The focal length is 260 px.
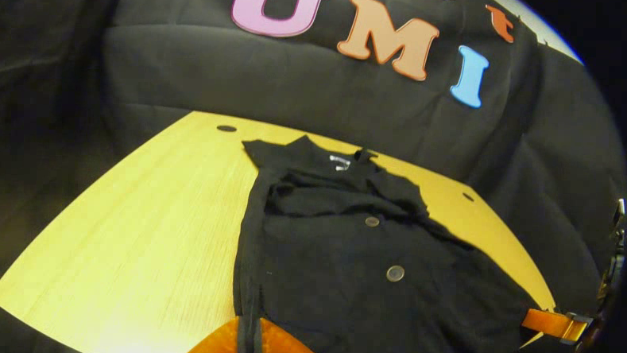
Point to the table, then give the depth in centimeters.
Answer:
[141, 244], 21.5 centimeters

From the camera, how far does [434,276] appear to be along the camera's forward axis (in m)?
0.292

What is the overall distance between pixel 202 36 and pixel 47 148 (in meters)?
0.610

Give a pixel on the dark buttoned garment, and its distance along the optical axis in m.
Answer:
(364, 276), 0.269 m

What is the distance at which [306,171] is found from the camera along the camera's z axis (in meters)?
0.419

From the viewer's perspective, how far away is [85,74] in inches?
20.00

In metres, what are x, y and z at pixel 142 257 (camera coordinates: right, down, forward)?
(-0.172, 0.091, 0.200)

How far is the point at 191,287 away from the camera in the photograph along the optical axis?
0.194 m

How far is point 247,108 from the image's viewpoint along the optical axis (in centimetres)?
79.5

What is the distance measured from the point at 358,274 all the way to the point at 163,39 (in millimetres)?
919

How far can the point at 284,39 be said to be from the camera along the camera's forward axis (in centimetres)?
70.3

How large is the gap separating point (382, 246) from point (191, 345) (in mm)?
273

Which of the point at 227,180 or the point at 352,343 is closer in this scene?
the point at 352,343

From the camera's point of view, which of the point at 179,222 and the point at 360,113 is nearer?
the point at 179,222

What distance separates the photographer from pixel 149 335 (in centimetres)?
13.1

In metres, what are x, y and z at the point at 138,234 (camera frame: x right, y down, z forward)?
(-0.195, 0.069, 0.226)

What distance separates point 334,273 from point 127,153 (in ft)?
3.049

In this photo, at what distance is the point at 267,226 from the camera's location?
0.298m
